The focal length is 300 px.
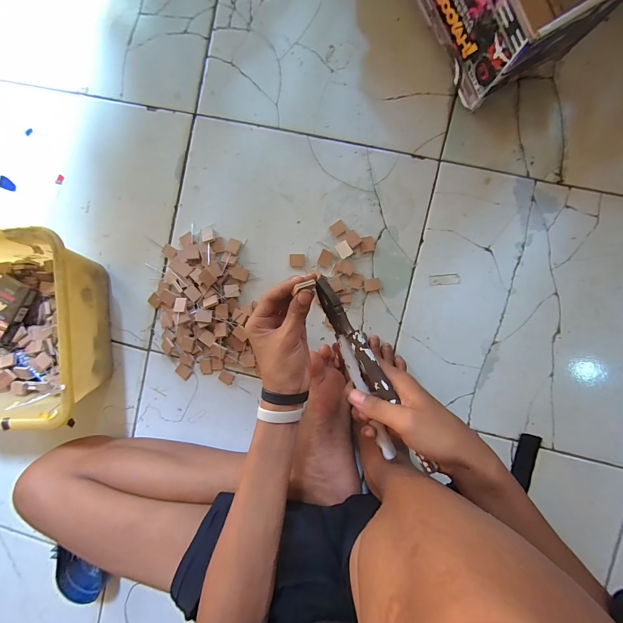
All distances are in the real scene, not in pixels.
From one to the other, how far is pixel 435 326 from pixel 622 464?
1.142ft

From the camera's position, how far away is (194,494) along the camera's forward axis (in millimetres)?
442

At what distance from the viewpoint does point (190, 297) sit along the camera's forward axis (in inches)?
18.45

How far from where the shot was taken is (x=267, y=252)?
48.4cm

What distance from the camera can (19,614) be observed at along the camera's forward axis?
1.970 feet

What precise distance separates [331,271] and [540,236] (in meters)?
0.32

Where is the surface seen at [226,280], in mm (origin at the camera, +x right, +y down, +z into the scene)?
(-137, -50, 481)

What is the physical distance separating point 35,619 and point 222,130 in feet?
3.31

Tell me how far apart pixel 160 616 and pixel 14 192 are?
2.650ft

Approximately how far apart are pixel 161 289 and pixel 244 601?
0.42 meters

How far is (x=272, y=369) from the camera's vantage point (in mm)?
330

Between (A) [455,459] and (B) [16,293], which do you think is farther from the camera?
(B) [16,293]

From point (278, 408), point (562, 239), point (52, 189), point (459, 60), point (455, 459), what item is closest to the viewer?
point (455, 459)

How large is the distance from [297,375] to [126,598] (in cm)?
58.7

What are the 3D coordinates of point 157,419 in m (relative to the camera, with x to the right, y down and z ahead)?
(-0.266, 0.187, 0.516)

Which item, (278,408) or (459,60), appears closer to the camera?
(278,408)

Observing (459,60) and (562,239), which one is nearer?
(459,60)

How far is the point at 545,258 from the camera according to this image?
17.94 inches

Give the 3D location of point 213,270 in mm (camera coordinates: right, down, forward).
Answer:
(-155, -65, 471)

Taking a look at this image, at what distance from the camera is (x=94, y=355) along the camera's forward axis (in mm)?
463

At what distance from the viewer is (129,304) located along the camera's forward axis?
512 millimetres

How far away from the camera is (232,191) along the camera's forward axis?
0.49 m

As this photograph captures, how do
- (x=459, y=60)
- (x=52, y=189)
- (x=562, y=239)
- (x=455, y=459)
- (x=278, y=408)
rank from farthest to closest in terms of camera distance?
(x=52, y=189) → (x=562, y=239) → (x=459, y=60) → (x=278, y=408) → (x=455, y=459)
